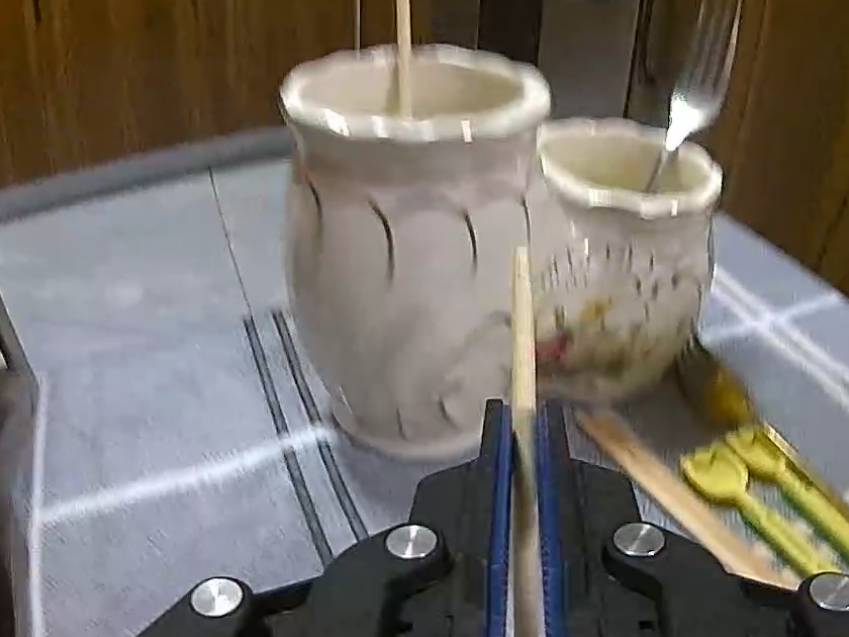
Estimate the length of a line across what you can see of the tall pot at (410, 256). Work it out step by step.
Real size ≈ 15.2 cm
Edge pixels: (360, 442), (423, 47)
Size in the image = √((423 - 360)² + (442 - 47)²) = 400 px
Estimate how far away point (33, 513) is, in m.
0.175
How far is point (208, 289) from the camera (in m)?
1.129
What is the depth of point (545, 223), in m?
0.201
